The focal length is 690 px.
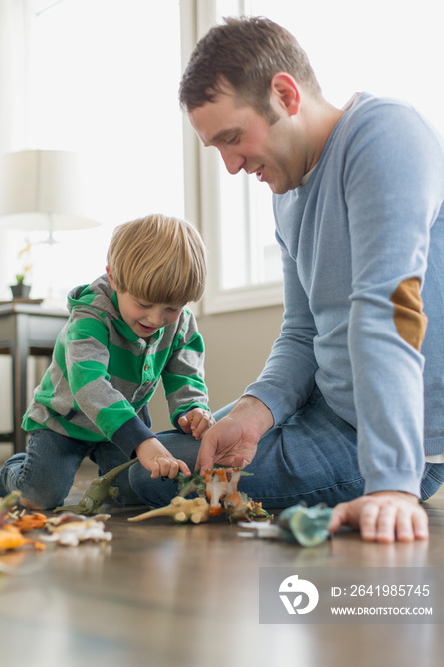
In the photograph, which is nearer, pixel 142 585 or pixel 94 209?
pixel 142 585

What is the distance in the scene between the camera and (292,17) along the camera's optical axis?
2.41 metres

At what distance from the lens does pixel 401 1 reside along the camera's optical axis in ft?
6.94

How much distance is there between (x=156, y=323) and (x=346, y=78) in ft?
4.44

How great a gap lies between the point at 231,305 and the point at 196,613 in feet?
6.22

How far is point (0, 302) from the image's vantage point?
8.68ft

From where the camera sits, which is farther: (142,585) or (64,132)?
(64,132)

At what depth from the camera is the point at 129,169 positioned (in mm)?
3050

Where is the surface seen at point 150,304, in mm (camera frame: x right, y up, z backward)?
(-132, 54, -1281)

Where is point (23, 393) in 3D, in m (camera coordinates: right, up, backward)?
(-0.71, -0.21, -2.46)

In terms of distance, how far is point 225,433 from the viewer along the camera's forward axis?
115 centimetres

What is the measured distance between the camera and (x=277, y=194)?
126 cm

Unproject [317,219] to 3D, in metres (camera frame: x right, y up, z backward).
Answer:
(0.16, 0.19, -1.13)

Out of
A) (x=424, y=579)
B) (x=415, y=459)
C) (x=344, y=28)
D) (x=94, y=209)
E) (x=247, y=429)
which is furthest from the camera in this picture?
(x=94, y=209)

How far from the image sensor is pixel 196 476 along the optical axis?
3.72 feet

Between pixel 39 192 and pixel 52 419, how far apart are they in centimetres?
146

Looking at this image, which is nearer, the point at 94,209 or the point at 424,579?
the point at 424,579

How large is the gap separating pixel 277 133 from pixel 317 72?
140cm

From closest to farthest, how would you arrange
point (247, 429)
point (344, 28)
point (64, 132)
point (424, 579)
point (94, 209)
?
point (424, 579) < point (247, 429) < point (344, 28) < point (94, 209) < point (64, 132)

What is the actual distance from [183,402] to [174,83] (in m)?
1.81

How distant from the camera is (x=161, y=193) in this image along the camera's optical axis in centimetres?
289

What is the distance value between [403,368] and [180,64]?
227 cm

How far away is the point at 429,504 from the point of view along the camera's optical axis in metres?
1.26
